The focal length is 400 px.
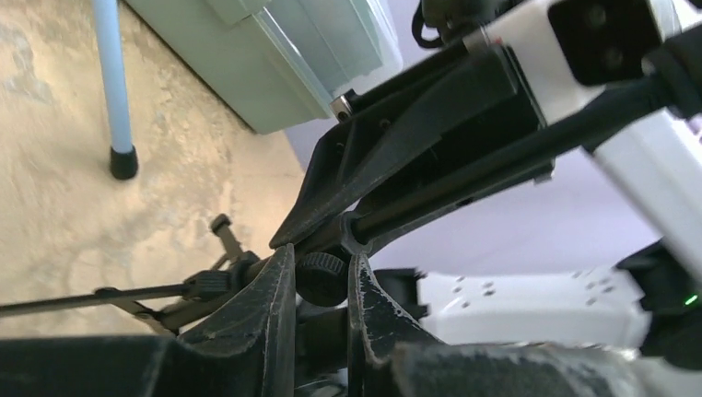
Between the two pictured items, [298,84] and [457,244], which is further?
[457,244]

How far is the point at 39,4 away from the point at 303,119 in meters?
0.274

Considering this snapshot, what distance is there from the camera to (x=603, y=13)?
15.4 centimetres

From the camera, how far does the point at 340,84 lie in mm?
481

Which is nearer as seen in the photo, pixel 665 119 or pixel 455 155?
pixel 455 155

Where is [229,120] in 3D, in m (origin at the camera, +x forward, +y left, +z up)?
(0.485, 0.149, 0.096)

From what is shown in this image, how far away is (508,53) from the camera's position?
16.8 cm

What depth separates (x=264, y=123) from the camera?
510mm

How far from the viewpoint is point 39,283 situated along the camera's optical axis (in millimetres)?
232

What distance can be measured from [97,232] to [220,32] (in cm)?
22.9

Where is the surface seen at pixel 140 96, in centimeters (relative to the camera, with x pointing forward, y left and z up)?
(35.8, 19.3, 9.4)

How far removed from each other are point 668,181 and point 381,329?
0.989 feet

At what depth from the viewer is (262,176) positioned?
1.681 ft

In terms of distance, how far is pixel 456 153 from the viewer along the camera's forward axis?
0.613 ft

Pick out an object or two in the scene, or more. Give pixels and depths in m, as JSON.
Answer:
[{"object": "rack leg", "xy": [111, 72], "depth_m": 0.253}]

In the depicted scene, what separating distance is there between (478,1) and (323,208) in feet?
0.515

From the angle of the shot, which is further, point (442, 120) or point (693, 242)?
point (693, 242)

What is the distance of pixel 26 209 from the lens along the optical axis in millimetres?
238
